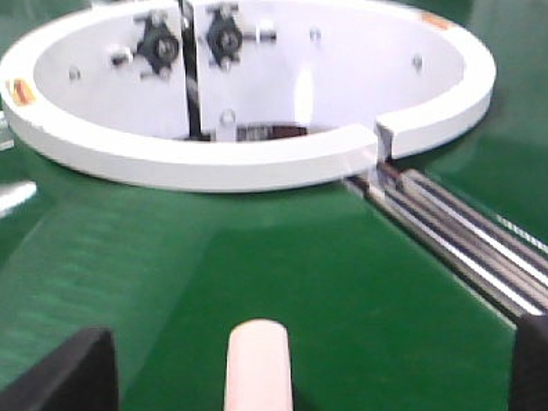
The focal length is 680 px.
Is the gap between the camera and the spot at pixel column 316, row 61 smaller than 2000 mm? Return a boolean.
true
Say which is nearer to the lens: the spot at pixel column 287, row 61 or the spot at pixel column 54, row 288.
the spot at pixel column 54, row 288
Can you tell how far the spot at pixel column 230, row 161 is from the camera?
668 mm, roughly.
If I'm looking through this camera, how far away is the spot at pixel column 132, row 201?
The camera is 671 mm from the spot at pixel column 132, row 201.
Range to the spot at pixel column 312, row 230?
The depth is 633 mm.
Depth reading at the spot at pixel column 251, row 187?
That's 679 mm.
